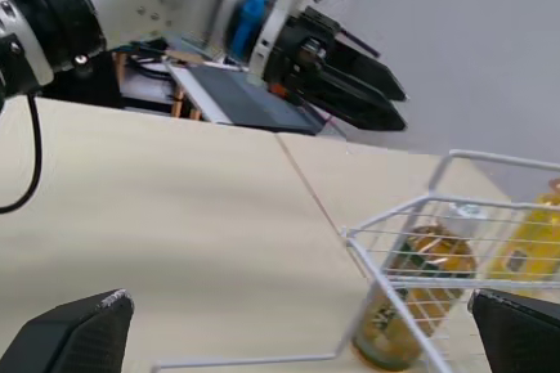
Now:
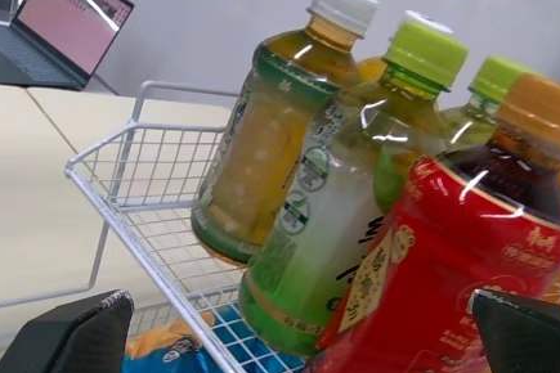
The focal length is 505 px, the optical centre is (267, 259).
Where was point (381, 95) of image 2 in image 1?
out of view
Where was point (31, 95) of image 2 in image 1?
[281, 141]
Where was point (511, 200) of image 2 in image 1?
out of view
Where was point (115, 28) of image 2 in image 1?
hidden
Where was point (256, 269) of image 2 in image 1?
out of view
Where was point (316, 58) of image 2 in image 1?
out of view
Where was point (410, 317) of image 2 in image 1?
out of view
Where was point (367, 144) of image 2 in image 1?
out of view
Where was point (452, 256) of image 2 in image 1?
out of view
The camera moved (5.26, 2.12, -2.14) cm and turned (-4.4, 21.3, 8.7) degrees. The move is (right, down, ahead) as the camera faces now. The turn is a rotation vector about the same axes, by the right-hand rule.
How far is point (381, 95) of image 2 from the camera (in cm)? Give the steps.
In image 1: out of view, so can't triangulate
Depth ≈ 21.9 cm
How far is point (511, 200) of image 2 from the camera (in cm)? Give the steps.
In image 1: out of view, so can't triangulate
Depth ≈ 16.8 cm
